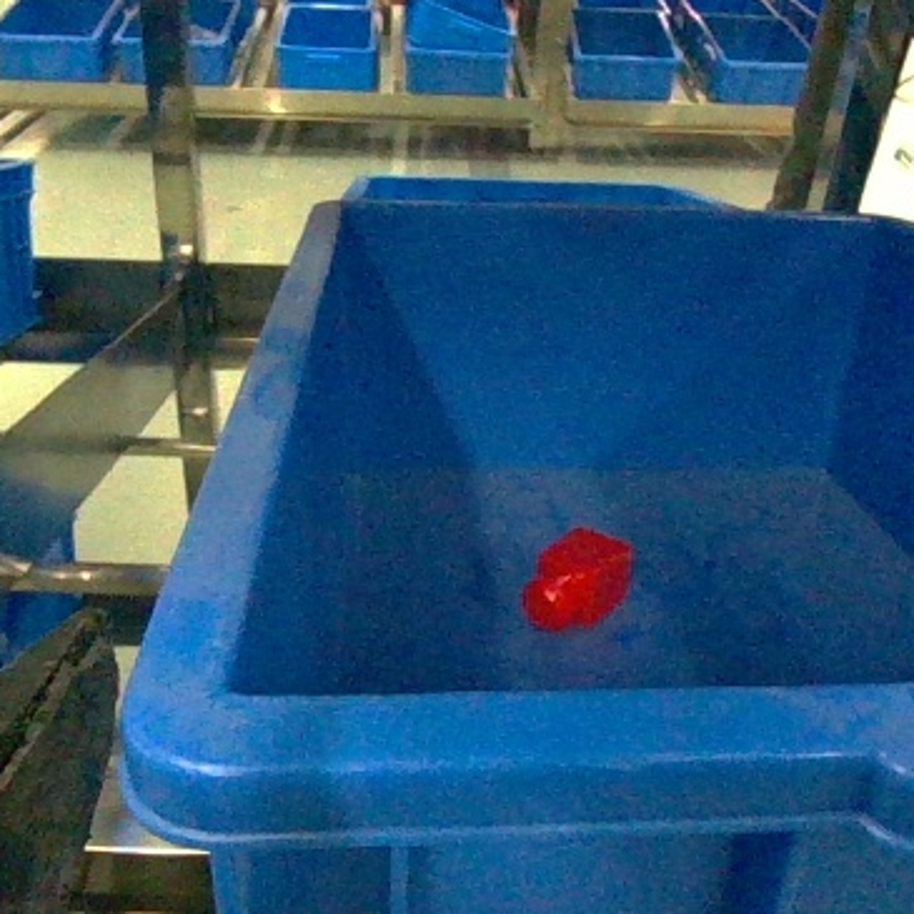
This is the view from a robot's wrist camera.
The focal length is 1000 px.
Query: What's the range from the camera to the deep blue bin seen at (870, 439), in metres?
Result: Somewhere near 0.610 metres.
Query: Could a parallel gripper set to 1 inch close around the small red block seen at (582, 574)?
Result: No.
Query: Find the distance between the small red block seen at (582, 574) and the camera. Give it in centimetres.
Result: 48.7 centimetres or so.
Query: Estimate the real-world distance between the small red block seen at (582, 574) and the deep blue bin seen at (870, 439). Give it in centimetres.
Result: About 23.9 centimetres, straight-line.
